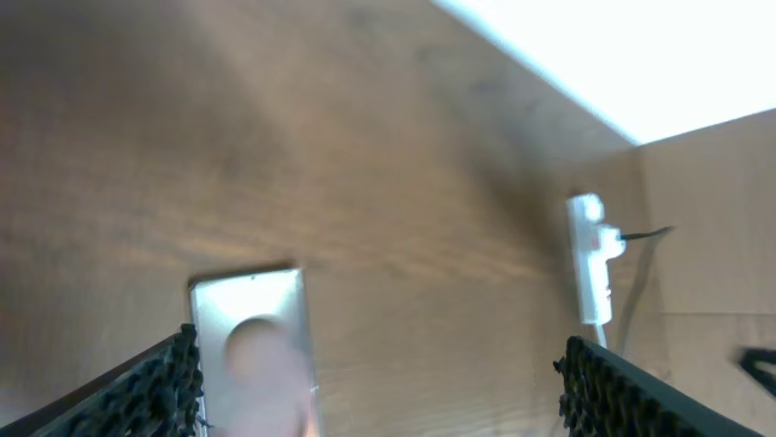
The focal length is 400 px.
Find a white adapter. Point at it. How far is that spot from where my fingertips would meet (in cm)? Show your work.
Where the fingertips would meet: at (386, 358), depth: about 9.5 cm
White adapter: at (597, 243), depth: about 60.9 cm
Ahead = object depth - fingertip depth = 60.9 - 9.5 = 51.4 cm
Right of the fingertips: about 32.2 cm
Down from the fingertips: about 0.4 cm
Distance = sqrt(ahead^2 + right^2 + down^2) = sqrt(51.4^2 + 32.2^2 + 0.4^2) = 60.7 cm
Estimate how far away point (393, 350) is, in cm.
36.1
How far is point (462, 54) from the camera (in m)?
0.520
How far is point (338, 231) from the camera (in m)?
0.343
